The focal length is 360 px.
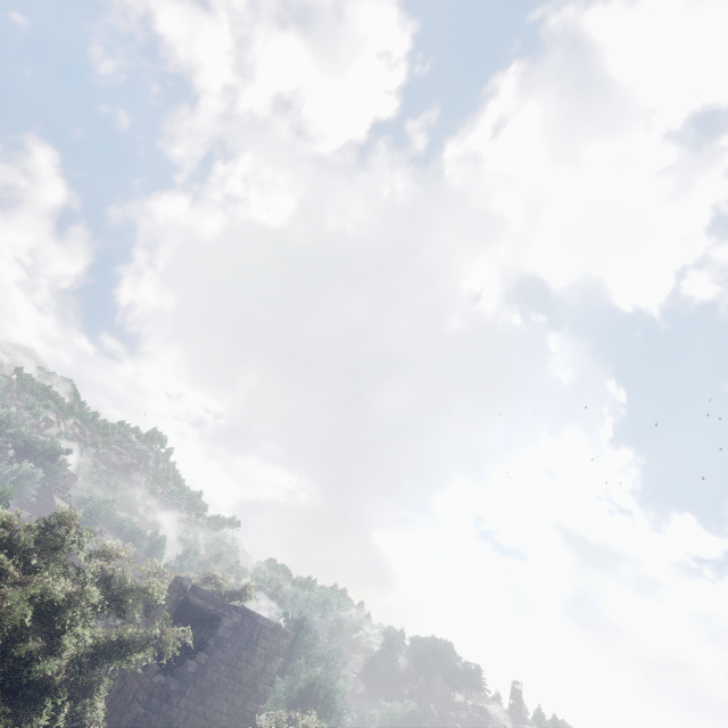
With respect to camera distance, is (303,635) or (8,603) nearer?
(8,603)

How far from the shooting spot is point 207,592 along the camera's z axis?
2384 centimetres

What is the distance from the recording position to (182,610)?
74.4ft

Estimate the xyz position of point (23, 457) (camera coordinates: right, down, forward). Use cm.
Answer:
(-6639, 1829, 7094)

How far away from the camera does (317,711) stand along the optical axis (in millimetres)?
29047

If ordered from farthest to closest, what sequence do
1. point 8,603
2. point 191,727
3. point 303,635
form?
1. point 303,635
2. point 191,727
3. point 8,603

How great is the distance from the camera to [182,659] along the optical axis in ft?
70.2

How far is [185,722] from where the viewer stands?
1694cm

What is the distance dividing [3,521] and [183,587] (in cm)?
1451

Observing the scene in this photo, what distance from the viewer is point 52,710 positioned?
35.2ft

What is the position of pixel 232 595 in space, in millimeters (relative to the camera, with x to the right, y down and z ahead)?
(-9542, 16813, 26438)

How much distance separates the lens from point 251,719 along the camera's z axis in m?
18.7

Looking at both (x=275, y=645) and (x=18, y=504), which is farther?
(x=18, y=504)

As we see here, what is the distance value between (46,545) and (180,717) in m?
12.4

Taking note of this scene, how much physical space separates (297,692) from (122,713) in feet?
57.6

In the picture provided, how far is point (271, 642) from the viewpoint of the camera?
66.9ft

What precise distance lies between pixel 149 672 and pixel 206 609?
3251 mm

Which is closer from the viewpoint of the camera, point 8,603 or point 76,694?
point 8,603

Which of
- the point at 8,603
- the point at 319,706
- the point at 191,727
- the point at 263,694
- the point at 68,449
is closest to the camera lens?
the point at 8,603

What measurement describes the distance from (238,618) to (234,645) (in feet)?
4.00

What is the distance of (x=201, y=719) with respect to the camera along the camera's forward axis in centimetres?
1736

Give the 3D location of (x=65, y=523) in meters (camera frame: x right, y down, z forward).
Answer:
(-9.87, 5.28, 12.03)

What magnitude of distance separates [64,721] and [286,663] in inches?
1470
